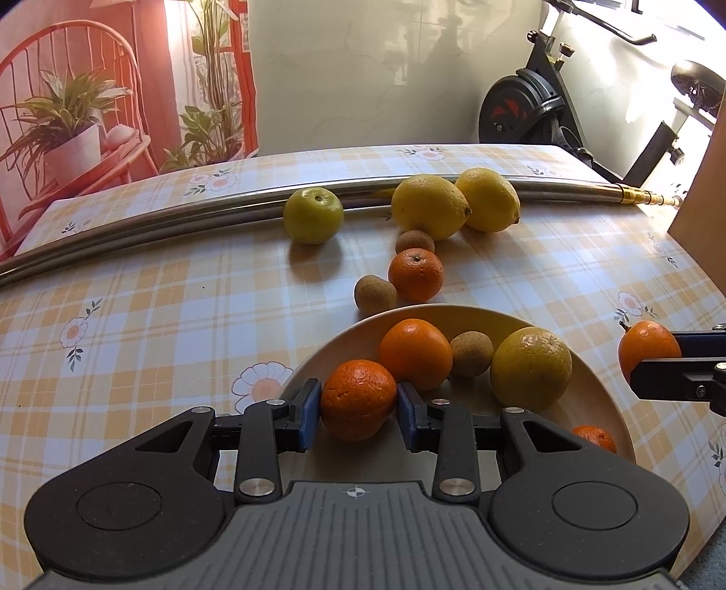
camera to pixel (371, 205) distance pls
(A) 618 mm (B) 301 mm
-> B
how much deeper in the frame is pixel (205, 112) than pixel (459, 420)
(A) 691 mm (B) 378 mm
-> A
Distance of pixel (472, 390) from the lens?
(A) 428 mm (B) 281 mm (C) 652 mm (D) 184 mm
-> D
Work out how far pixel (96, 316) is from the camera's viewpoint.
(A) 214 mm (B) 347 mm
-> A
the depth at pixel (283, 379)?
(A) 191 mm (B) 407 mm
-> A
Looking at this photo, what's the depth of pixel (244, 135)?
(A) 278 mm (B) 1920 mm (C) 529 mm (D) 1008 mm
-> D
